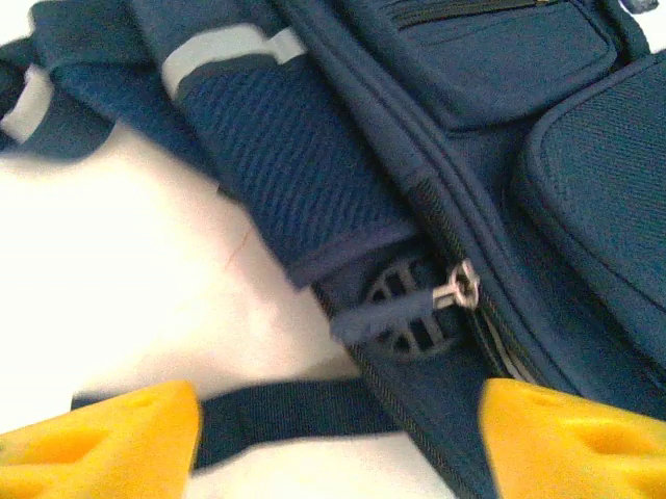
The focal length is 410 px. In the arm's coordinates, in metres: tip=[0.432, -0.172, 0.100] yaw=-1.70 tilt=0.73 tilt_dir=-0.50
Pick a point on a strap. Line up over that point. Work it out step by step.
Strap: at (281, 416)
Going straight down, the gripper lands at: (282, 375)
Gap right in the image ≈ -0.001 m
Gap up in the image ≈ -0.015 m
Image right, in the arm's axes = (cos(yaw), sin(yaw)) = (cos(-1.70), sin(-1.70)) = (-0.129, -0.992)
Image up, in the arm's axes = (-sin(yaw), cos(yaw)) = (0.992, -0.129)
Move = gap right × image right + gap up × image up = -0.001 × (-0.129, -0.992) + (-0.015) × (0.992, -0.129) = (-0.015, 0.003) m
Target = tip + move = (0.432, -0.172) + (-0.015, 0.003) = (0.417, -0.169) m
Distance to move = √((-0.015)² + 0.003²) = 0.015 m
Lined up before moving (within 0.02 m)? 0.015 < 0.02, so yes
